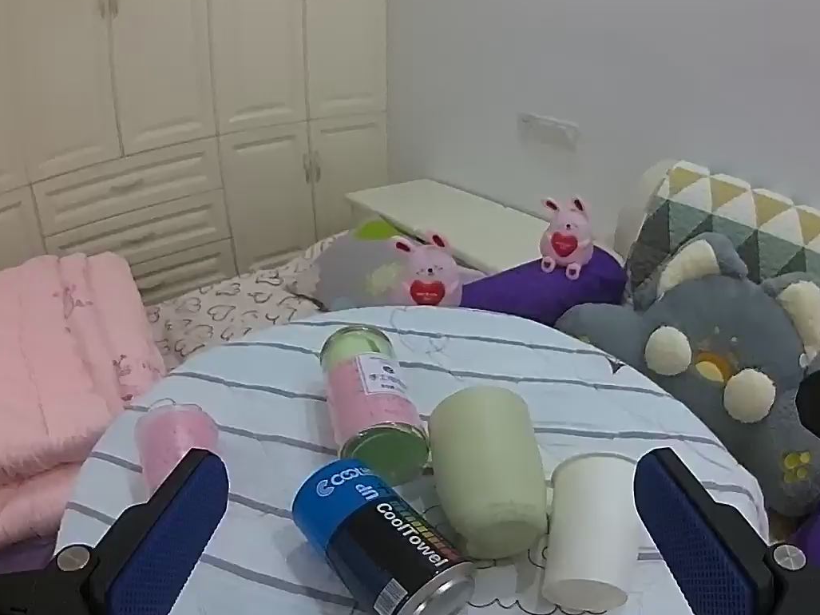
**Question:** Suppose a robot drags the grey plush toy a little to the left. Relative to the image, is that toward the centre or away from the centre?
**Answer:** Toward the centre.

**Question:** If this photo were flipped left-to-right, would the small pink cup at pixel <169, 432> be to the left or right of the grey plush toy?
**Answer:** Right.

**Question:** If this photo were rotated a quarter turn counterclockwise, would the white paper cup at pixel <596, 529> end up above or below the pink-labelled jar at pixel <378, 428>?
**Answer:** Above.

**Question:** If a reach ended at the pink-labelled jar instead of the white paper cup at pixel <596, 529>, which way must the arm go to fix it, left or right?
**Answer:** Right.

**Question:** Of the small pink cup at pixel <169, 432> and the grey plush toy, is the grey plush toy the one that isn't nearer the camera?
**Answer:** Yes.

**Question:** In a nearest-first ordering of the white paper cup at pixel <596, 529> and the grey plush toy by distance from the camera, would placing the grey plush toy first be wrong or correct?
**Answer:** Wrong.

